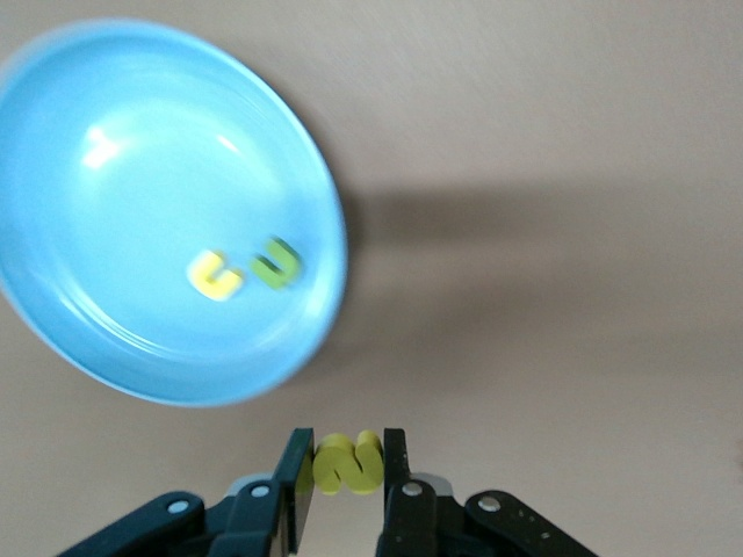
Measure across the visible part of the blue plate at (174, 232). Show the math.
Real size ≈ 19.4 cm
Edge pixels: (173, 30), (173, 403)
Size in pixels = 403 - 30 = 373 px
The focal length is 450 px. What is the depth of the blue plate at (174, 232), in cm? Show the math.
Depth = focal length * real size / size in pixels = 450 * 19.4 / 373 = 23.4 cm
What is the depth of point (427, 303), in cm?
25.4
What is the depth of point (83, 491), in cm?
32.6
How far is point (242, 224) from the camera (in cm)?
24.0
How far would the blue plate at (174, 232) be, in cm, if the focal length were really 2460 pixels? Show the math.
Depth = focal length * real size / size in pixels = 2460 * 19.4 / 373 = 127.9 cm
